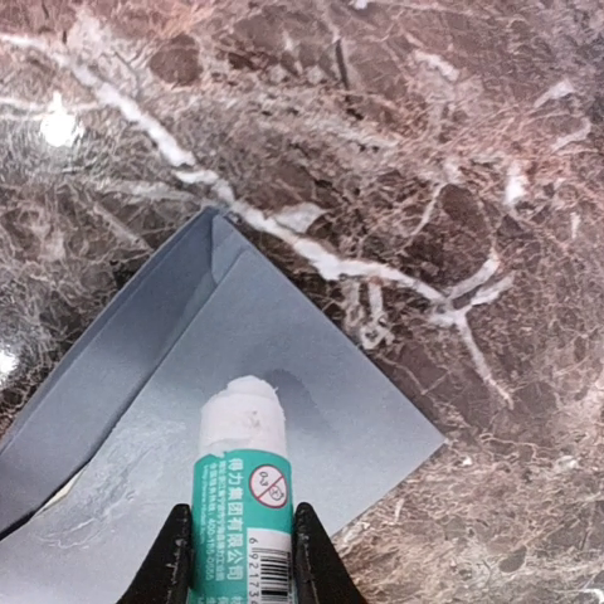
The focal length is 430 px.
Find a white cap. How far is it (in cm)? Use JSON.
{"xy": [242, 418], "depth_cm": 9.7}
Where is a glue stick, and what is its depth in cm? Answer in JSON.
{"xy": [242, 485], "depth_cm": 8.5}
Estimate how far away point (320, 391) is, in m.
0.133
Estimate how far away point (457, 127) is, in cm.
11.6
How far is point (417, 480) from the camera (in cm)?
14.1
